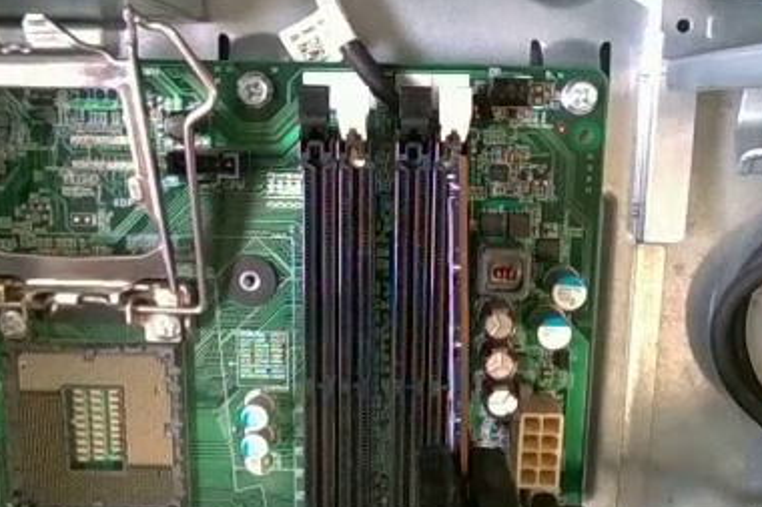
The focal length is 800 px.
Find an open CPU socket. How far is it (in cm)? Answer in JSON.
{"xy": [95, 429], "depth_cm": 19.1}
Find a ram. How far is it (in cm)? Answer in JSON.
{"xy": [464, 369], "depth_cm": 17.4}
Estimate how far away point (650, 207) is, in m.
0.187
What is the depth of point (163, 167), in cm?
17.7
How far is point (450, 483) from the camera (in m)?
0.152
